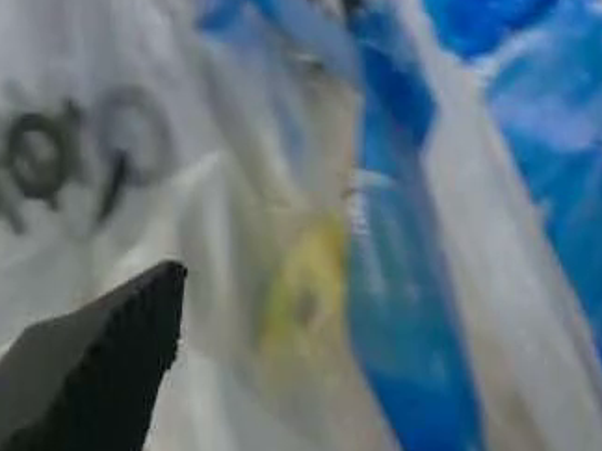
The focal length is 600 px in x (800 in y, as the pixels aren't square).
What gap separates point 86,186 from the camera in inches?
11.54

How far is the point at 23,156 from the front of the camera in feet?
0.911

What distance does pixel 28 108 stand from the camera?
0.274 m

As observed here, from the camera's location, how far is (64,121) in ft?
0.923

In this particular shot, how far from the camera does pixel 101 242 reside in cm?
30.3

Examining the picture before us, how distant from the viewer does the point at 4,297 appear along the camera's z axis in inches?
11.37
